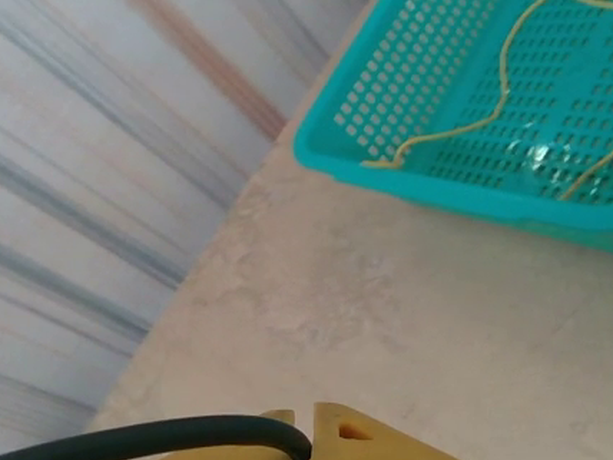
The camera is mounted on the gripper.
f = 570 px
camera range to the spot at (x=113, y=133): 592 millimeters
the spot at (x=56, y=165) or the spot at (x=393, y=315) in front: the spot at (x=393, y=315)
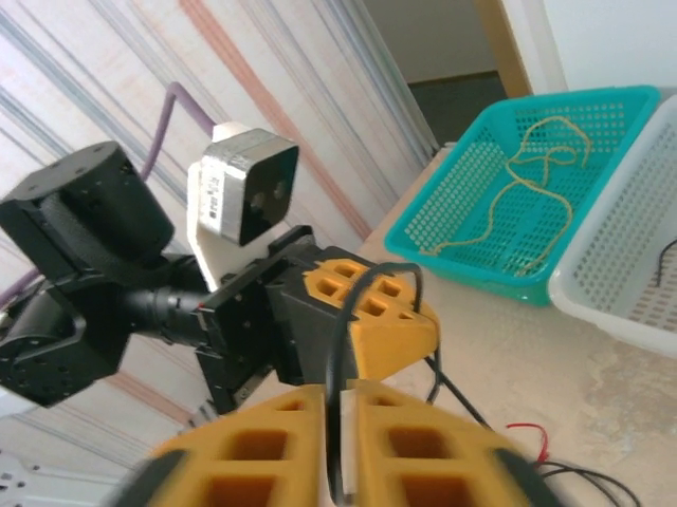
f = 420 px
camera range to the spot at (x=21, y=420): 639 millimeters
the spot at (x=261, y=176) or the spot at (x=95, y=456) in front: the spot at (x=261, y=176)
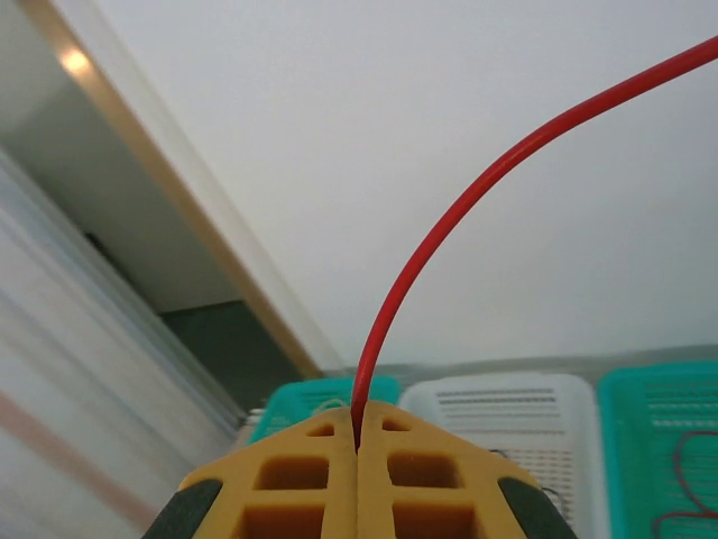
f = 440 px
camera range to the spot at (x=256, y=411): 1002 millimeters
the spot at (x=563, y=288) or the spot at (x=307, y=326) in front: the spot at (x=563, y=288)
